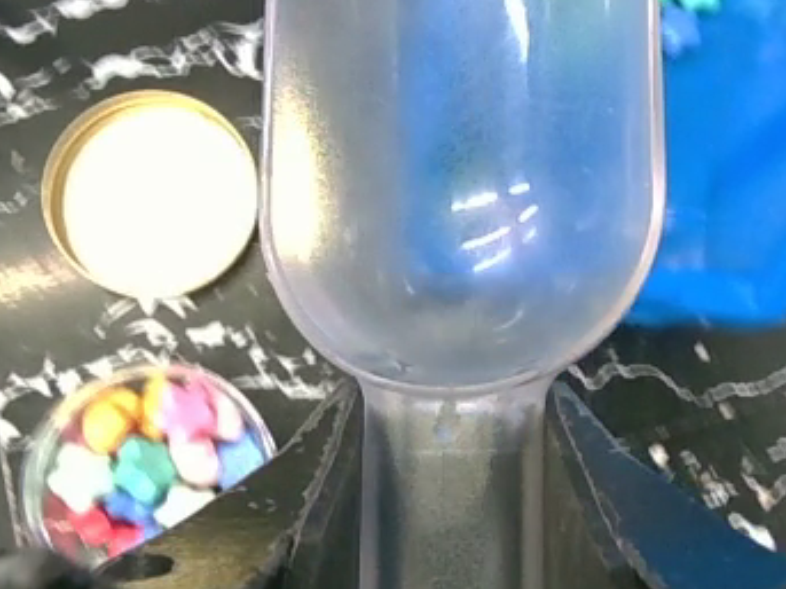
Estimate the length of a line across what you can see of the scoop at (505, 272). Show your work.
Real size ≈ 5.4 cm
Opposite edges: (271, 272), (645, 272)
Apparent size = 645 - 271 = 374 px
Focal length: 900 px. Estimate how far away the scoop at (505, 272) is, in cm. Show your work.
Depth = focal length * real size / apparent size = 900 * 5.4 / 374 = 13.0 cm
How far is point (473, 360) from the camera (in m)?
0.13
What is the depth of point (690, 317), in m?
0.34
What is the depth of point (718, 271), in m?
0.38
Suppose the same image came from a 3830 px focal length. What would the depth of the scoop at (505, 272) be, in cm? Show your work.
Depth = focal length * real size / apparent size = 3830 * 5.4 / 374 = 55.3 cm
